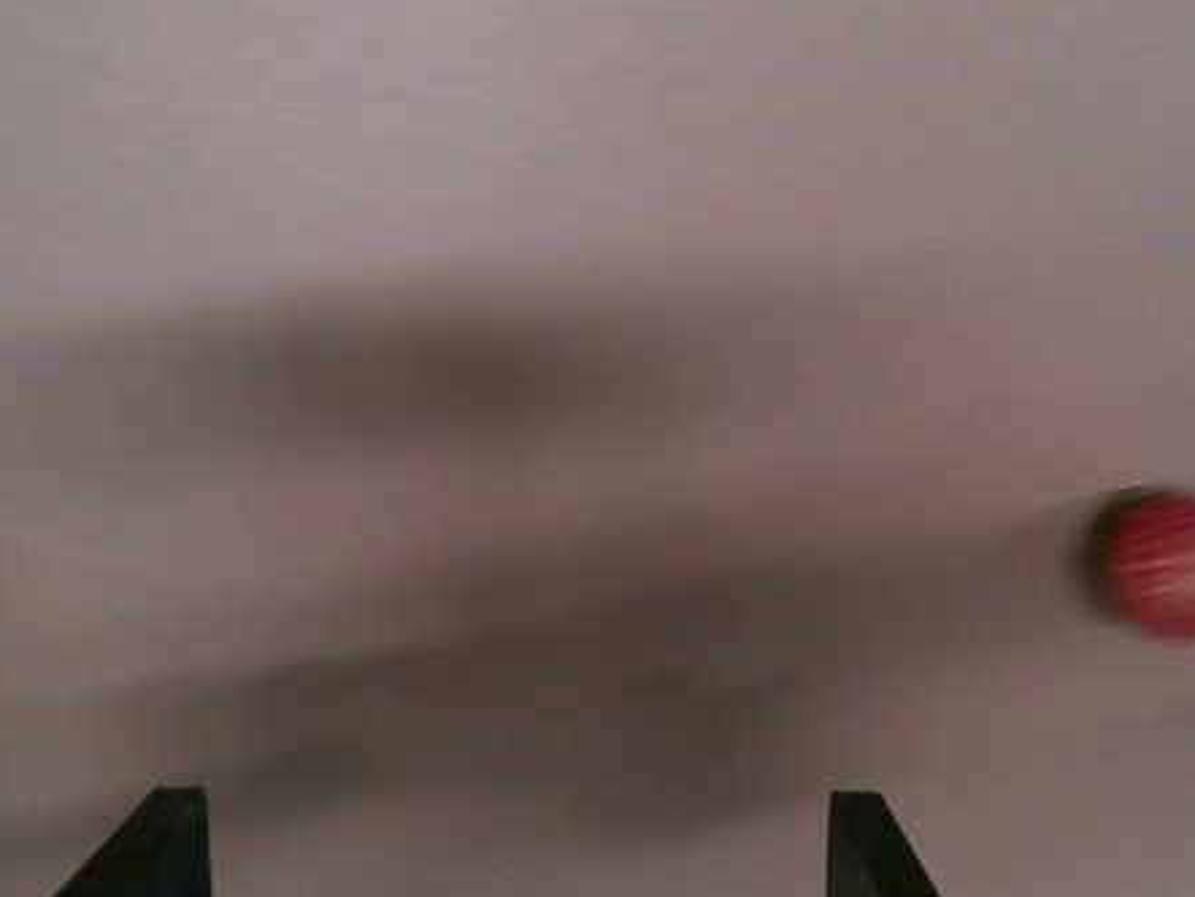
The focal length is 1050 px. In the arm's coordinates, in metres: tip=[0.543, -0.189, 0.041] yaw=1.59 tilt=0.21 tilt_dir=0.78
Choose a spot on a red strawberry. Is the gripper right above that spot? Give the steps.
Red strawberry: pixel (1177, 560)
Going straight down, the gripper lands at: (501, 673)
Gap right in the picture ~ 0.136 m
Gap up in the picture ~ 0.018 m
Picture right, in the arm's axes = (cos(yaw), sin(yaw)) = (cos(1.59), sin(1.59)) = (-0.019, 1.000)
Picture up, in the arm's axes = (-sin(yaw), cos(yaw)) = (-1.000, -0.019)
Move = gap right * picture right + gap up * picture up = 0.136 * (-0.019, 1.000) + 0.018 * (-1.000, -0.019) = (-0.021, 0.136) m
Goal = tip + move = (0.543, -0.189) + (-0.021, 0.136) = (0.522, -0.053) m
Distance to move = sqrt((-0.021)**2 + 0.136**2) = 0.138 m
Lined up (within 0.02 m)? 0.138 >= 0.02, so no
